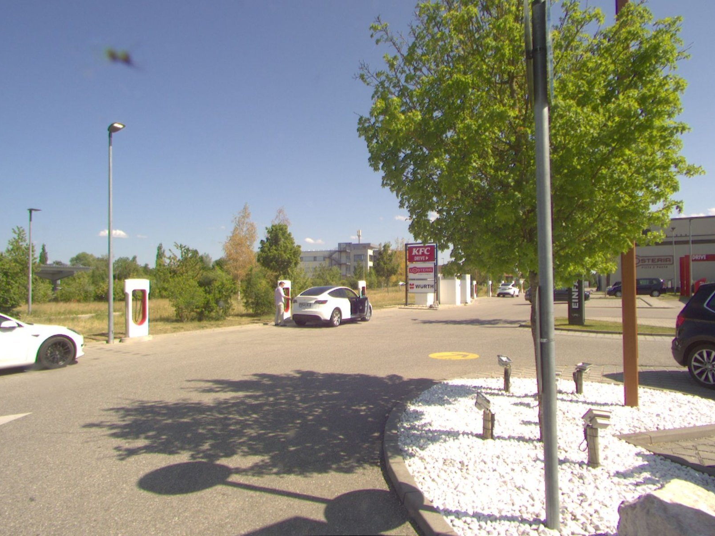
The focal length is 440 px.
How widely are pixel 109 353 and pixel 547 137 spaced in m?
11.7

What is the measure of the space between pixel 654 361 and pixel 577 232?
6.65 m

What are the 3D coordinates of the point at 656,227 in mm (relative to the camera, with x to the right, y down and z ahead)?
(2276, -300, 3351)

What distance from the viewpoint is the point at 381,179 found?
3.61 metres

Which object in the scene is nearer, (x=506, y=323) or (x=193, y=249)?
(x=506, y=323)

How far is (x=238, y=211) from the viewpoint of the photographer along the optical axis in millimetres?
42968

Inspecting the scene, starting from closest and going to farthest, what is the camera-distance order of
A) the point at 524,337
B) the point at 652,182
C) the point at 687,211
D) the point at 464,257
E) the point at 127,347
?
the point at 652,182 → the point at 687,211 → the point at 464,257 → the point at 127,347 → the point at 524,337

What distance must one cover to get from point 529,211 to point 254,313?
755 inches

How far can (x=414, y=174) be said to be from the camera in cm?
362

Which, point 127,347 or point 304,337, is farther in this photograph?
point 304,337

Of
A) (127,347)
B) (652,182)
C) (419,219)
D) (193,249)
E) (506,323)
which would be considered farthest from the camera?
(193,249)

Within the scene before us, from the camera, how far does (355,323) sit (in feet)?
63.9

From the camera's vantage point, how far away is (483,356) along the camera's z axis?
9166 mm

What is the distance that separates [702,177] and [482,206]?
57.9 inches

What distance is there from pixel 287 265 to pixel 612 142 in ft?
89.5

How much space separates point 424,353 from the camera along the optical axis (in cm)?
970

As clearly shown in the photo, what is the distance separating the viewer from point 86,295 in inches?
1346

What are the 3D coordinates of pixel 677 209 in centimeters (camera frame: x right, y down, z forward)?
(240, -42, 330)

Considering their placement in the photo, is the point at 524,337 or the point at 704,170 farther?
the point at 524,337

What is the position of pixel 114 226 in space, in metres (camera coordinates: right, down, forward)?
(-7.12, -1.16, 12.86)

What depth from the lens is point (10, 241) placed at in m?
35.8

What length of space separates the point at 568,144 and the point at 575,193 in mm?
334

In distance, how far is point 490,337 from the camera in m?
12.5
